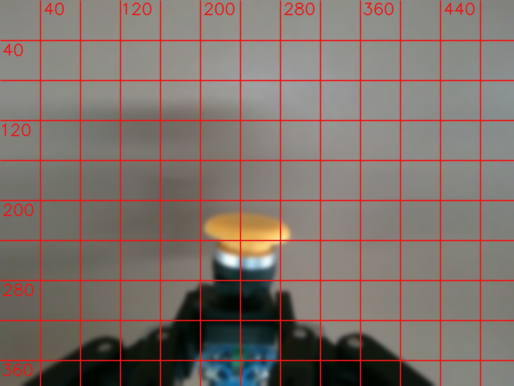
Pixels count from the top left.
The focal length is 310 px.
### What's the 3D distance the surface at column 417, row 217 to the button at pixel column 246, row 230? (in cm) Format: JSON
{"answer_cm": 24.0}

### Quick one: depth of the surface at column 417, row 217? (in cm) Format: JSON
{"answer_cm": 31.6}

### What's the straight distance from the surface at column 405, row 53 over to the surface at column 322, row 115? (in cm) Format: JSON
{"answer_cm": 9.0}

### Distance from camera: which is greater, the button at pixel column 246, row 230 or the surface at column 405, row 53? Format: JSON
{"answer": "surface at column 405, row 53"}

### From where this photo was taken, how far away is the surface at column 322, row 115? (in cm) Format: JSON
{"answer_cm": 28.0}

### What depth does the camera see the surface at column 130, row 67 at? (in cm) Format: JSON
{"answer_cm": 25.5}

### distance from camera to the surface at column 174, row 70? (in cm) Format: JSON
{"answer_cm": 25.9}

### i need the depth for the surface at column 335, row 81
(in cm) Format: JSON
{"answer_cm": 27.3}

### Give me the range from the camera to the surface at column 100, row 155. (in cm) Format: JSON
{"answer_cm": 27.1}

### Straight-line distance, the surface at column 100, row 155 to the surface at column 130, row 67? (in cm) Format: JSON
{"answer_cm": 7.9}

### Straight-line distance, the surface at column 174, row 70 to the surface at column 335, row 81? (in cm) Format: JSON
{"answer_cm": 13.9}

